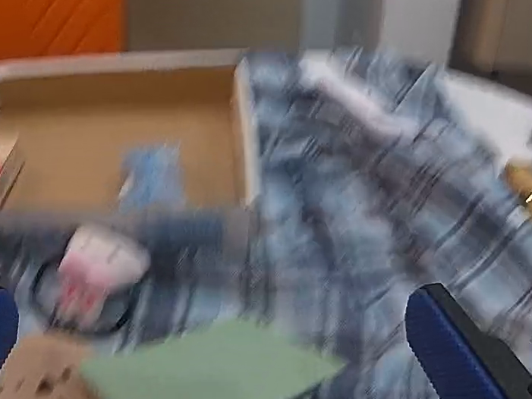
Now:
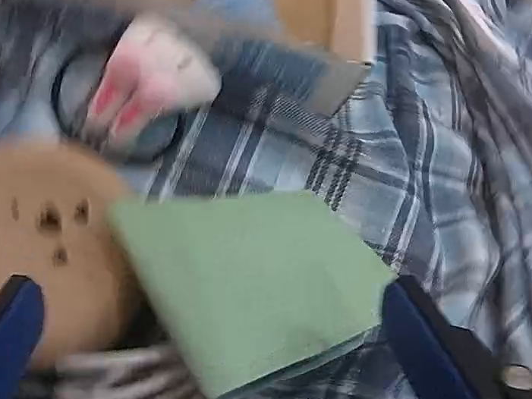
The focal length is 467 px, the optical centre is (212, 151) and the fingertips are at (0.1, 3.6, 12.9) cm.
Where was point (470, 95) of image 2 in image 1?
[383, 181]
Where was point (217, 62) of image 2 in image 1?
[144, 243]
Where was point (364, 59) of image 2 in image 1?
[249, 202]
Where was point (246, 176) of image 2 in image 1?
[189, 320]
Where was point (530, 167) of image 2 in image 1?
[448, 215]
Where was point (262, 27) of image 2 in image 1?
[169, 205]
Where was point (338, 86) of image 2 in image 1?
[240, 229]
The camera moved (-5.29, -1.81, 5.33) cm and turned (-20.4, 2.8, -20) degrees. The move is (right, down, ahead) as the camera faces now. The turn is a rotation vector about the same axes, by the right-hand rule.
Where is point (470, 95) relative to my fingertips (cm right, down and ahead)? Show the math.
In image 1: (383, 181)
Lens distortion: too large to triangulate
Depth ≈ 25.6 cm
Right of the camera ≈ 15.9 cm
Down from the camera ≈ -3.4 cm
Offset = (right, down, depth) − fingertips = (15.9, -3.4, 25.6) − (0.1, 3.6, 12.9) = (15.8, -7.0, 12.7) cm
Between the fingers? no
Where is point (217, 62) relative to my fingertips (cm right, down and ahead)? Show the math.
In image 1: (144, 243)
Lens distortion: small
Corrected for the turn = (144, 243) rotated by (20.4, -2.8, 20) degrees = (122, 45)
Shift in x = 122 − 217 = -95 px
Pixels from centre = 122 − 212 = -90 px
Depth = (focal length × move right − pixels from centre × move ahead) / shift = (467 × (-5.29) − (-90) × 5.33) / (-95) = (-2470.43 − (-479.7)) / (-95) = -1990.73 / (-95) = 21.0 cm
Right of the camera = (x − centre x) × depth / focal length = (217 − 212) × 21.0 / 467 = 0.2 cm
Down from the camera = (y − centre y) × depth / focal length = (62 − 151) × 21.0 / 467 = -4.0 cm
Offset = (right, down, depth) − fingertips = (0.2, -4.0, 21.0) − (0.1, 3.6, 12.9) = (0.1, -7.6, 8.1) cm
Between the fingers? no
